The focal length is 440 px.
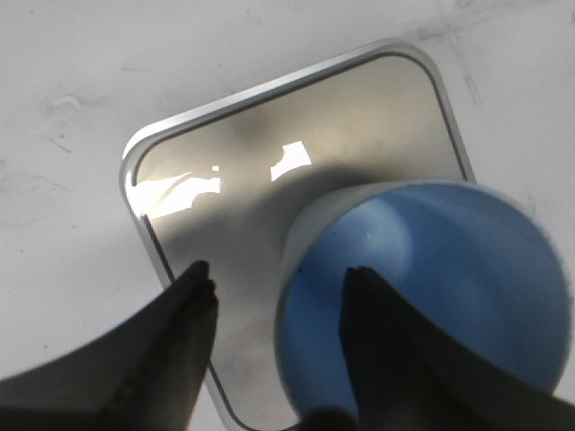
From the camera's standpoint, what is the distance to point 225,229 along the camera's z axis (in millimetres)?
184

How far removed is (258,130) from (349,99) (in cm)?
4.0

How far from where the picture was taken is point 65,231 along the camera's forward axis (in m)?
0.21

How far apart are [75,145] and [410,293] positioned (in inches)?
6.51

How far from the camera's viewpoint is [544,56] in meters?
0.23

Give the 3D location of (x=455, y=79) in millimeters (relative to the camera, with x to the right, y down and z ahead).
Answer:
(85, -59, 226)

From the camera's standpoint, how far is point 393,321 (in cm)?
9.4

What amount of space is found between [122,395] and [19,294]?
0.18 metres

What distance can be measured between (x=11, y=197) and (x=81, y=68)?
68 mm

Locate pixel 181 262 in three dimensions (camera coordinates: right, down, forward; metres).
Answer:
(-0.045, 0.028, 0.184)

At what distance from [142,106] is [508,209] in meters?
0.16

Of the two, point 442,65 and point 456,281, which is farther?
point 442,65

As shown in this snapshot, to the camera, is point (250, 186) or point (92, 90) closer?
point (250, 186)

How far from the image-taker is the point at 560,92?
233 millimetres

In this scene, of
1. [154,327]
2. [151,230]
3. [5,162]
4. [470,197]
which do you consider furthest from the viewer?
[5,162]

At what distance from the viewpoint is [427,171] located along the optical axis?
0.19 meters

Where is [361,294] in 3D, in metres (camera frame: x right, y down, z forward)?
(0.020, 0.026, 0.118)

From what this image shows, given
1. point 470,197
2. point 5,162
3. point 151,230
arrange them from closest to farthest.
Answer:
point 470,197 < point 151,230 < point 5,162

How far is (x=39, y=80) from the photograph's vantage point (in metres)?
0.20

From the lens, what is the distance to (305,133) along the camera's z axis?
184 mm

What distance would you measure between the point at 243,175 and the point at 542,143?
0.16 m

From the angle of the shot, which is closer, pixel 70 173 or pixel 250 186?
pixel 250 186

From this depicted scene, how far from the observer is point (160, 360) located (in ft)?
0.26
